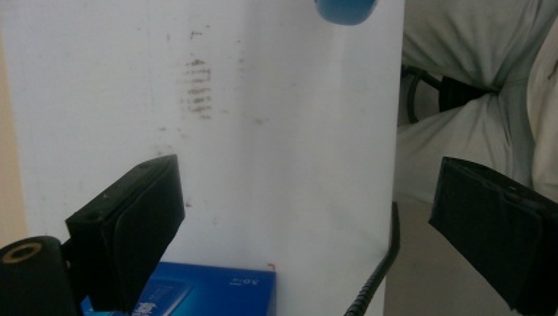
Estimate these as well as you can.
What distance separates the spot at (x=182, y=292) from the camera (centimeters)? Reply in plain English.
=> I'd say 31.9 cm.
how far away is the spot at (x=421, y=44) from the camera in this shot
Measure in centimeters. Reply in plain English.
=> I'd say 44.7 cm.
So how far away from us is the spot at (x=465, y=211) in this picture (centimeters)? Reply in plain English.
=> Looks like 8.1 cm.
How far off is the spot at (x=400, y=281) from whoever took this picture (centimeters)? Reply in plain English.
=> Approximately 103.6 cm.
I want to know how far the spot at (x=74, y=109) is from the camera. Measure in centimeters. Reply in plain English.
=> Depth: 37.3 cm.
